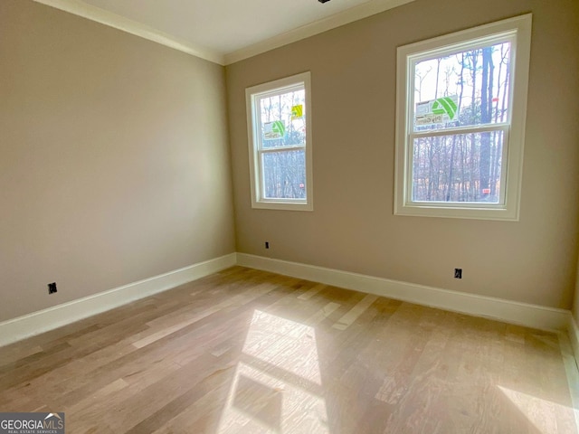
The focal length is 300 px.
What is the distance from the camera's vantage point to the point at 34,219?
2.58 metres

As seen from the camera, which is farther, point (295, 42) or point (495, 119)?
point (295, 42)

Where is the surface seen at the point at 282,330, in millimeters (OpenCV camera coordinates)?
(-58, 963, 2541)

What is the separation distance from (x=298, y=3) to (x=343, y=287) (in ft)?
9.66

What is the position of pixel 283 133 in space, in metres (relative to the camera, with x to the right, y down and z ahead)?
(-0.08, -1.07, 3.83)

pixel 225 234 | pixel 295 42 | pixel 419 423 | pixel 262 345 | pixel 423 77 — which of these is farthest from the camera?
pixel 225 234

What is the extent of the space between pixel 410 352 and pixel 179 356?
5.56ft

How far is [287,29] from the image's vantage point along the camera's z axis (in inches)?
131

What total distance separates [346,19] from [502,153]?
1978 mm

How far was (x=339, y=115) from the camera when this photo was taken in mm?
3229

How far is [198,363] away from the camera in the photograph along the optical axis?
6.97ft

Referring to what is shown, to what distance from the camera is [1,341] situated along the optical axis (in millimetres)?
2436

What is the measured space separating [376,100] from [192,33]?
2.19 metres

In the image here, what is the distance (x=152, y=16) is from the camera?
2977 millimetres

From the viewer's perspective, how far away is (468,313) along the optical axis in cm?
273

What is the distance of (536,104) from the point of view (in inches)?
90.9

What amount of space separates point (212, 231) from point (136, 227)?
106 cm

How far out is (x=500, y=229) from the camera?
2.54 metres

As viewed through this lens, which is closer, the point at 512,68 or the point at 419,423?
the point at 419,423

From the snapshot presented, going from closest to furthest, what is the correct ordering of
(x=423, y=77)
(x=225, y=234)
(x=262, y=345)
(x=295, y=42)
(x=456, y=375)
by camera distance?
1. (x=456, y=375)
2. (x=262, y=345)
3. (x=423, y=77)
4. (x=295, y=42)
5. (x=225, y=234)

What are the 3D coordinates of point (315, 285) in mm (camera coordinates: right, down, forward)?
(307, 814, 3568)

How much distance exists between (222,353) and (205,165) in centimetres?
252

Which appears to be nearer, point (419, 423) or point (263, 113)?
point (419, 423)
